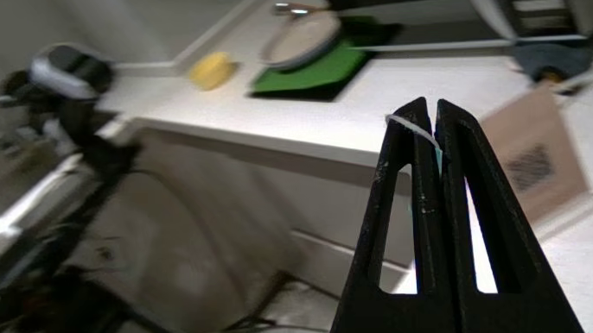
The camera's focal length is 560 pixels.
(1) What is the depth value of pixel (x=245, y=159)? (in cm) Number only.
Solution: 132
(2) Depth reading at pixel (x=114, y=150)? (in cm) Number only.
Solution: 144
(3) What depth does the camera see pixel (x=270, y=24) at? (in cm) Number only.
Solution: 153
(4) Give me the depth of pixel (x=322, y=211). (in cm) Number only.
Solution: 126
(5) pixel (x=288, y=154) vs pixel (x=268, y=0), which is further away
Solution: pixel (x=268, y=0)
(6) Tell me how far into the scene pixel (x=157, y=81) sits, measured from the camera. (in cm) Number only.
Solution: 167
(7) Tell me how far it is between pixel (x=322, y=211) and pixel (x=157, y=81). (in cm) Number only.
Solution: 70
